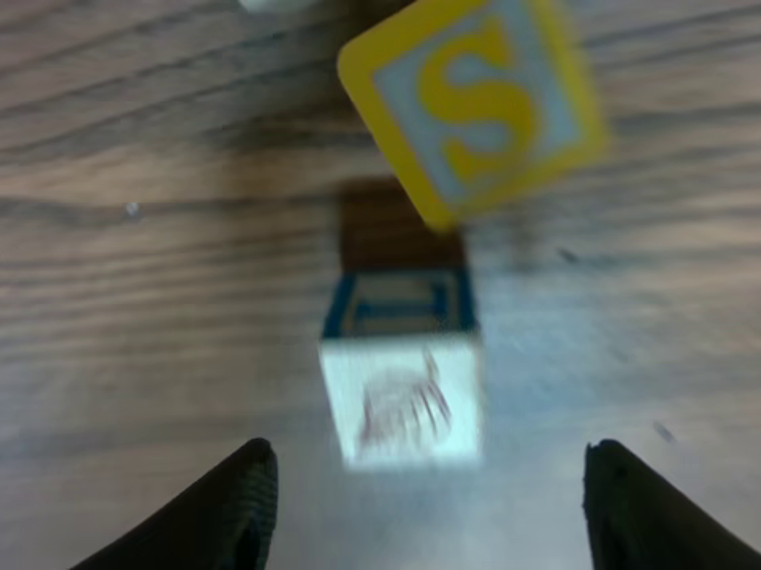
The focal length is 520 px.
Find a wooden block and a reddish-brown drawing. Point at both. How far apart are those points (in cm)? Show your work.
Wooden block: pixel (401, 339), depth ≈ 9.3 cm
Reddish-brown drawing: pixel (409, 418), depth ≈ 9.9 cm
Gap in the image plane ≈ 1.6 cm
Depth gap = 9.9 − 9.3 = 0.6 cm
Distance = √(gap in the image plane² + depth gap²) = √(1.6² + 0.6²) = 1.7 cm
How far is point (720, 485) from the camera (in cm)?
15.1
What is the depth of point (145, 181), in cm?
10.9
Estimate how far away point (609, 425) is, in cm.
14.0
